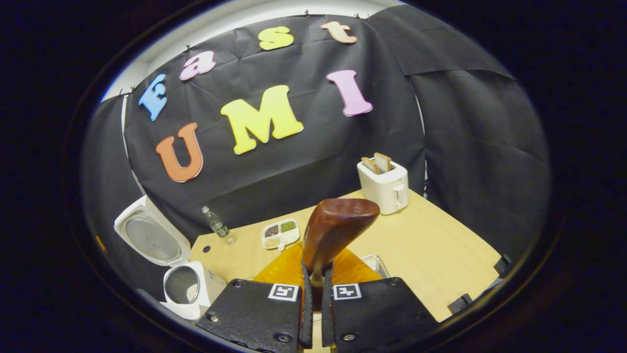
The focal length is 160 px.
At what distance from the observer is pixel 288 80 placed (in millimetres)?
638

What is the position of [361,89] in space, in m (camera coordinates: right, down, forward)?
(0.254, -0.552, 0.688)

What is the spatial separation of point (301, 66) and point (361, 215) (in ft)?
2.93

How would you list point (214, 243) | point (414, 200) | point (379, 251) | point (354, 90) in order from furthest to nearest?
point (354, 90) > point (214, 243) > point (414, 200) > point (379, 251)

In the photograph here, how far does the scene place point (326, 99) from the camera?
2.257 feet

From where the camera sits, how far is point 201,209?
0.72 m

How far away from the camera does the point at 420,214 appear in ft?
1.47

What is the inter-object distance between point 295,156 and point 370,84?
2.070 feet

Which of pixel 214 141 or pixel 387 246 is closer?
pixel 387 246

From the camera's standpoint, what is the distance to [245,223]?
80.1 cm

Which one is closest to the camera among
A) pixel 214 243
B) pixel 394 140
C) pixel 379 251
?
pixel 379 251

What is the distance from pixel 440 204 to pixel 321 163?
35.06 inches

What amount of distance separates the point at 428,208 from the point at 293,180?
62.2cm

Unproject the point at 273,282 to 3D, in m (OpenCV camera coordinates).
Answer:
(-0.025, 0.071, 0.075)

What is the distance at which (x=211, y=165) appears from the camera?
68.3 cm

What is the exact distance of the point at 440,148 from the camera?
0.71m

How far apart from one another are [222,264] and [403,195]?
758mm

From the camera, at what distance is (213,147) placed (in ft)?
2.17

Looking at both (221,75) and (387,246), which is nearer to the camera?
(387,246)

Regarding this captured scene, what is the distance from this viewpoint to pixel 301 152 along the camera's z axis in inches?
29.50

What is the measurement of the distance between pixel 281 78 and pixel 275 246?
2.854 ft

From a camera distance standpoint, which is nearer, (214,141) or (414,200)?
(414,200)

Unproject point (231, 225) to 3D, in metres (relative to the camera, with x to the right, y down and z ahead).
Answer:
(-0.481, 0.302, 0.789)
